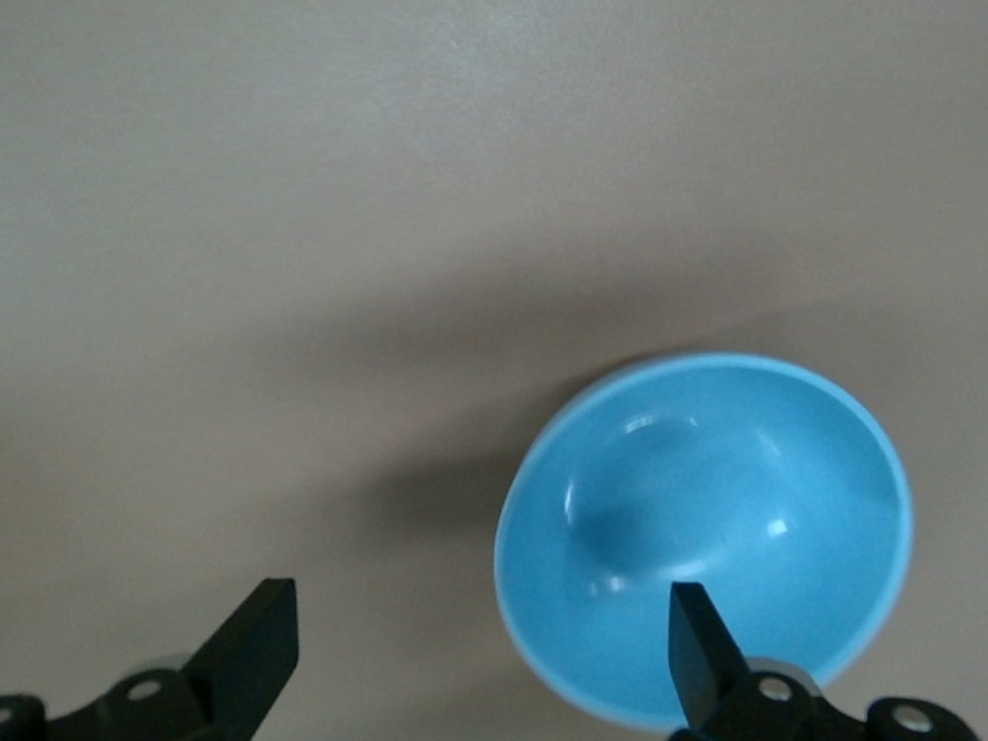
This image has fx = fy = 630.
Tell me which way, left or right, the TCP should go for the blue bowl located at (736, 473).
My answer: right.
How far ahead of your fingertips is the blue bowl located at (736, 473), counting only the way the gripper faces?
The blue bowl located at (736, 473) is 8.3cm ahead.
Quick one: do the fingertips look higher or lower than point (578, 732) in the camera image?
In the camera image, the fingertips appear higher than point (578, 732).
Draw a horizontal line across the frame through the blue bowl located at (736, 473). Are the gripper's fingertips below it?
Yes.
